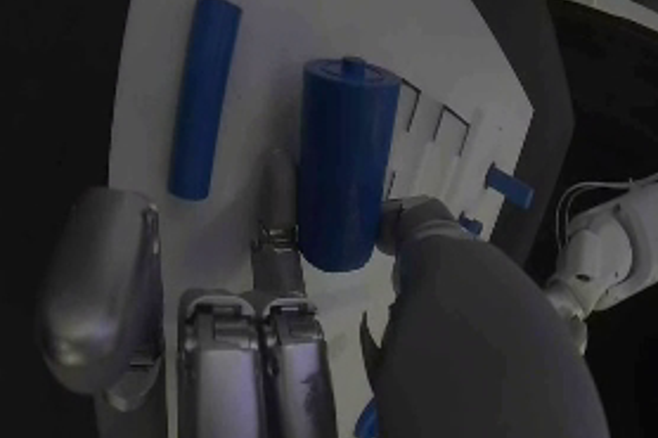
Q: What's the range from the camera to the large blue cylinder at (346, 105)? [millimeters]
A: 94 mm
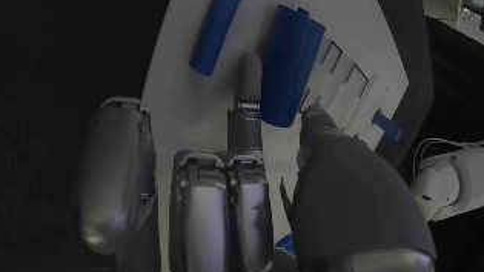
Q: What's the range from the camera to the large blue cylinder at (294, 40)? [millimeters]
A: 115 mm
